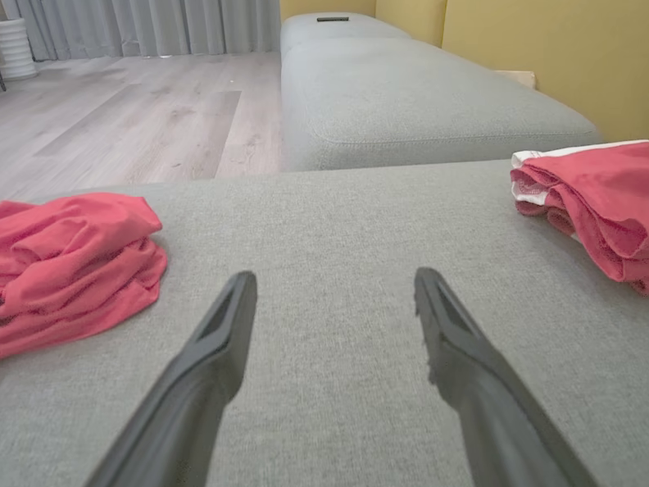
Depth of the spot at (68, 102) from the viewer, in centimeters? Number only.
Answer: 221.5
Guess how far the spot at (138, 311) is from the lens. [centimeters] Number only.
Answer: 26.2
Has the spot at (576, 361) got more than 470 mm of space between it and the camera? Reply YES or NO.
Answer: NO
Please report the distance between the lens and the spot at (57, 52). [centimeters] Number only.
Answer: 338.8
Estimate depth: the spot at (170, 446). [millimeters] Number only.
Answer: 60
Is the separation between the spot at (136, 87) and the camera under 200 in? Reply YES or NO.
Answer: YES
